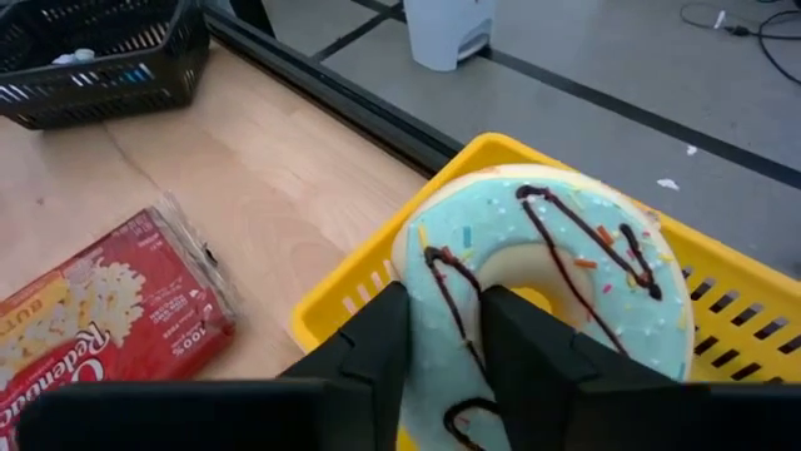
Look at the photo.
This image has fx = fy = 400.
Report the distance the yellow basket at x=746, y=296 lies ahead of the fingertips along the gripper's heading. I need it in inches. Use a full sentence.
In the gripper's forward direction, the gap from the tips to the yellow basket at x=746, y=296 measures 0.6 in.
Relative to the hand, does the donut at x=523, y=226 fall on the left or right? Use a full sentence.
Relative to the gripper, the donut at x=523, y=226 is on the right.
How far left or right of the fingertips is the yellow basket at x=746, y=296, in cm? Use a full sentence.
Centering the tool tip on the yellow basket at x=746, y=296 calls for a sideways translation of 9.9 cm right.
